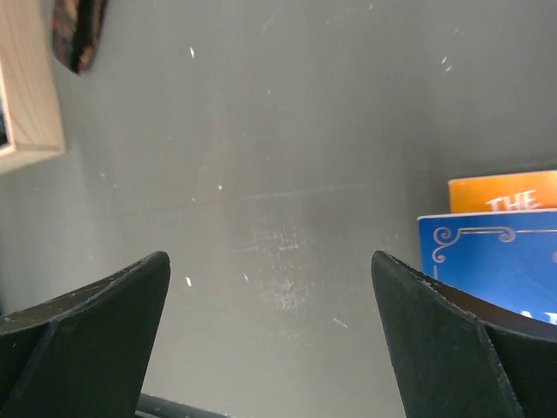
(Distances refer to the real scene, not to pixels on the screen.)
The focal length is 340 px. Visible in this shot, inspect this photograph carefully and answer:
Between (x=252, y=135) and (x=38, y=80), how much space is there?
26.1 centimetres

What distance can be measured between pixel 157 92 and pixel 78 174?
144 mm

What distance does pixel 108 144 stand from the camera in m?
0.33

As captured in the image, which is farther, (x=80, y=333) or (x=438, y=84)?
(x=438, y=84)

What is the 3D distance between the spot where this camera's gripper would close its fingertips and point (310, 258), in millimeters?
89

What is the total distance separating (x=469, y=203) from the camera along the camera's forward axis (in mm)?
163

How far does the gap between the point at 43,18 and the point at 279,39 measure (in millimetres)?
291

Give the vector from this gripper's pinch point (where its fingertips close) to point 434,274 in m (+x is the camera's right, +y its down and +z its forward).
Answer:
(0.079, 0.010, 0.015)

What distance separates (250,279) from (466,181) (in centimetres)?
16.3

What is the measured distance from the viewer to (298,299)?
24.2cm

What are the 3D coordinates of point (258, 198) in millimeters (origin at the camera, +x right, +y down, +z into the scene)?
(-14, -9, 249)

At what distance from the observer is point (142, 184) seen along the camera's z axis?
0.31 meters

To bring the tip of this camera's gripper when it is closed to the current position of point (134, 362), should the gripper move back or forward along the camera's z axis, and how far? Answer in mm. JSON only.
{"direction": "back", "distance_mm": 37}

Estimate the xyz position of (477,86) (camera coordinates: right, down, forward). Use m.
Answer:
(0.103, -0.065, 0.174)

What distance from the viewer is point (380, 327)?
214mm

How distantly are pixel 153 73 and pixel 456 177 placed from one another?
0.811 ft

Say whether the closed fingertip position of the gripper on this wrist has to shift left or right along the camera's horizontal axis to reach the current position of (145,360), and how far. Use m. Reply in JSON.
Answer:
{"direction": "left", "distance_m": 0.044}

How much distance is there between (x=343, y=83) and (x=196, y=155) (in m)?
0.13

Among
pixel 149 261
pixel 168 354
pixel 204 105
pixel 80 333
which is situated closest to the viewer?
pixel 80 333

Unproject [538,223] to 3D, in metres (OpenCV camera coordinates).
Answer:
(0.109, 0.005, 0.142)

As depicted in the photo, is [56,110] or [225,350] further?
[56,110]

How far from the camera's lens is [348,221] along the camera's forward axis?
0.22 m

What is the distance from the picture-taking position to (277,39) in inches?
8.96

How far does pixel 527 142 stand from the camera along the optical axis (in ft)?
0.55

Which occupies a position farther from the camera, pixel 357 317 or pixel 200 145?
pixel 200 145

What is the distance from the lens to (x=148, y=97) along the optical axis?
29.3 cm

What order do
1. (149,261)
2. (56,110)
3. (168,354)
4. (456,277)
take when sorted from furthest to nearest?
(56,110)
(168,354)
(456,277)
(149,261)
